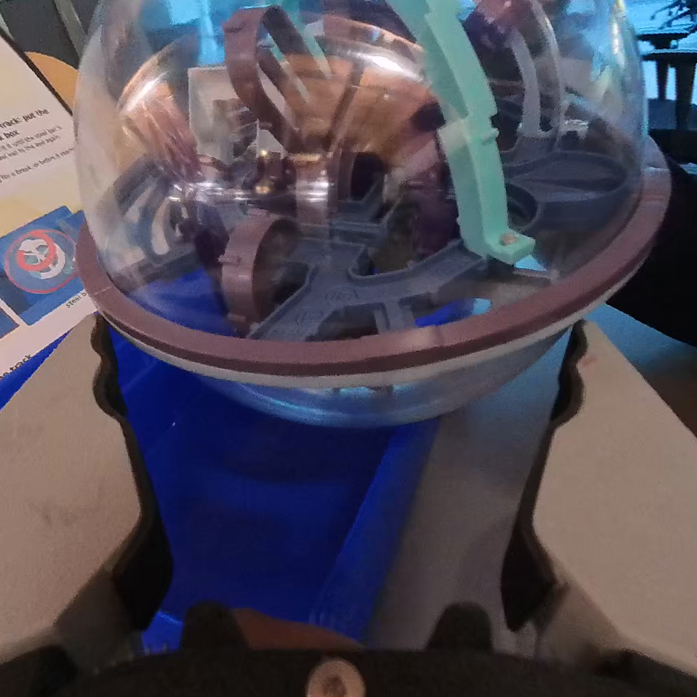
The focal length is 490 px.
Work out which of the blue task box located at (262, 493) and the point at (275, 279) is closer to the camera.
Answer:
the point at (275, 279)
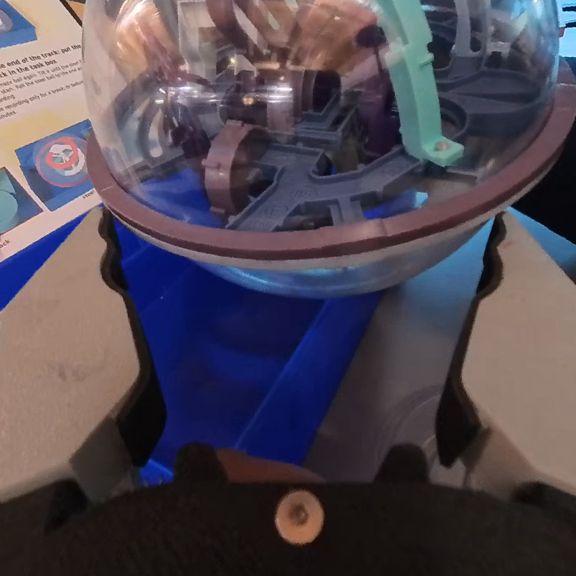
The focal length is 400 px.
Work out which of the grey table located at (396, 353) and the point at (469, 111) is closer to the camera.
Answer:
the point at (469, 111)
